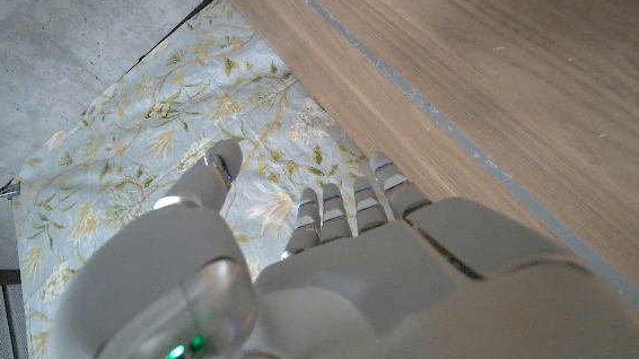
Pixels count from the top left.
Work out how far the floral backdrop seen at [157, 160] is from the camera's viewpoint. 23.9 in
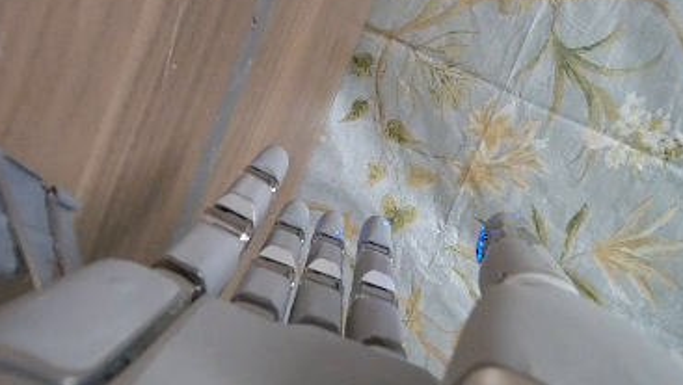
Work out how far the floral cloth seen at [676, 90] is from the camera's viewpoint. 16.8 in
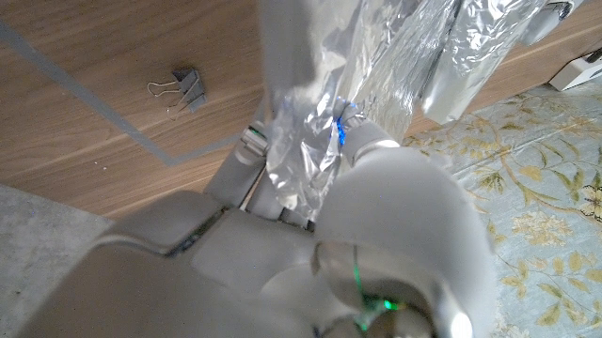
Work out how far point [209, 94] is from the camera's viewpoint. 13.0 in
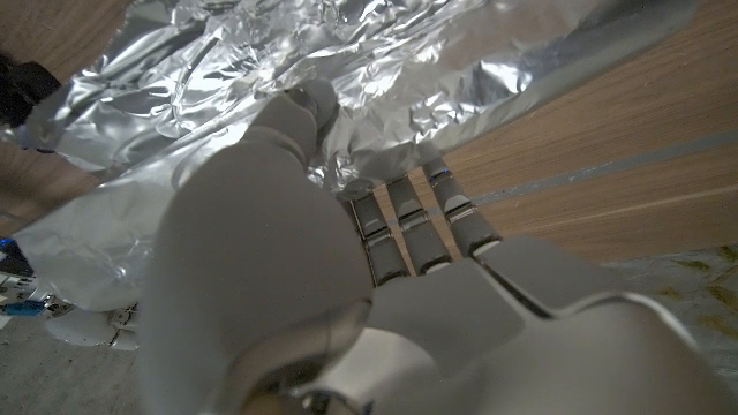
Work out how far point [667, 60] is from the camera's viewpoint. 7.6 in
